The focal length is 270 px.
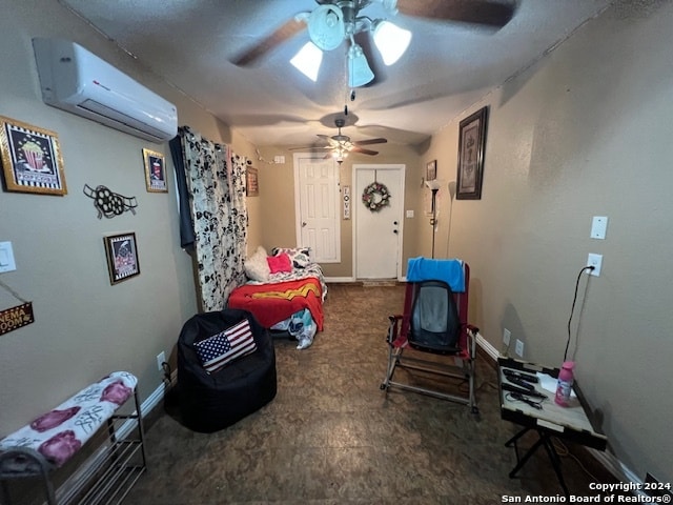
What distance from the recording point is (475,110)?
8.71 feet

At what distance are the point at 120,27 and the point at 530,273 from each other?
2.93m

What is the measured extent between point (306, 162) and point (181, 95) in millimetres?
2344

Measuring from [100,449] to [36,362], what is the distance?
26.6 inches

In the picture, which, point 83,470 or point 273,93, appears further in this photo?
point 273,93

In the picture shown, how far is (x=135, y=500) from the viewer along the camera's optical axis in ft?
4.34

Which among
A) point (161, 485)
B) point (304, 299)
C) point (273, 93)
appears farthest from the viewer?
point (304, 299)

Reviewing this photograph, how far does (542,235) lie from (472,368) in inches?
40.3

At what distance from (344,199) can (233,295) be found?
2483 millimetres

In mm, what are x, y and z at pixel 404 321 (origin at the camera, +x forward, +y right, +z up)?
(2309, 576, -585)

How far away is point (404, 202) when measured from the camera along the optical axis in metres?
4.59

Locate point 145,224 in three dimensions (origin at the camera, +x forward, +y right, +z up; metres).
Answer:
(1.83, -1.28, 0.19)

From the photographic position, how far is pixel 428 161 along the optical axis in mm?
4039

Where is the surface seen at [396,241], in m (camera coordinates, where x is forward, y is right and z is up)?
(4.73, 1.05, 0.19)

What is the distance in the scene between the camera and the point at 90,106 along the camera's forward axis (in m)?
1.30

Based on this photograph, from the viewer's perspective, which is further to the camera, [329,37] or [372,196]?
[372,196]

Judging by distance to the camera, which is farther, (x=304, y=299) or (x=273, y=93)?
(x=304, y=299)

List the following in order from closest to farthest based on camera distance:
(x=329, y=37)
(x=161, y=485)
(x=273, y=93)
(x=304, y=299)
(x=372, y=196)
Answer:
(x=329, y=37) → (x=161, y=485) → (x=273, y=93) → (x=304, y=299) → (x=372, y=196)

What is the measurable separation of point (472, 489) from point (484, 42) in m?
2.46

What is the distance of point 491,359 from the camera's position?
2.41 m

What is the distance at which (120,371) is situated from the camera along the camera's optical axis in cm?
154

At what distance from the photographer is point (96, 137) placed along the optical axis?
57.7 inches

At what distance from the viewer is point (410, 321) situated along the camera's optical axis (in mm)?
2283
